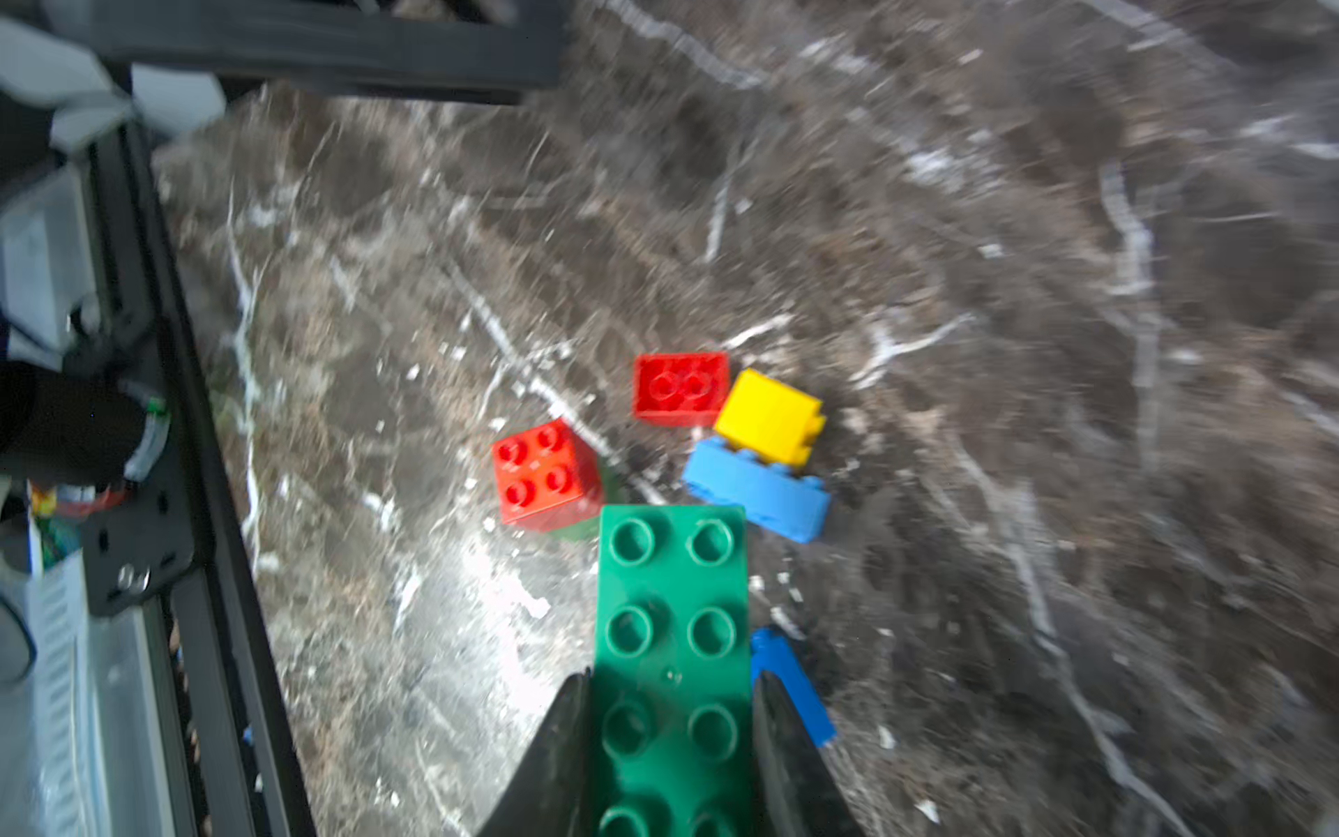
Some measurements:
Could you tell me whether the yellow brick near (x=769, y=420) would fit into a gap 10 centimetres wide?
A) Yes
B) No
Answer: A
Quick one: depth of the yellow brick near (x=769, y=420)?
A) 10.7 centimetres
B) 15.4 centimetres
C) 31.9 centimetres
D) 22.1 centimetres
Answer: D
